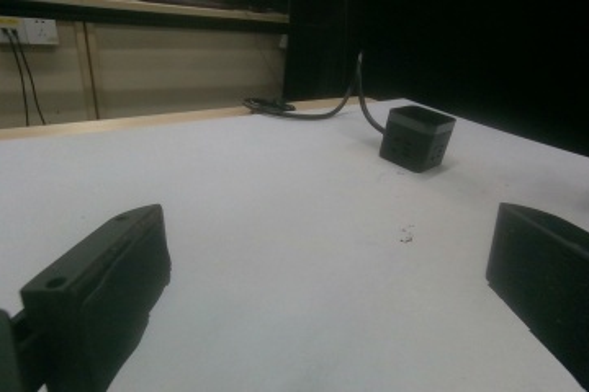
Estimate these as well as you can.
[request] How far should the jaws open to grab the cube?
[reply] Roughly 0.075 metres.
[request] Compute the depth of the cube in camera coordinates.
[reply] 0.381 metres, roughly.
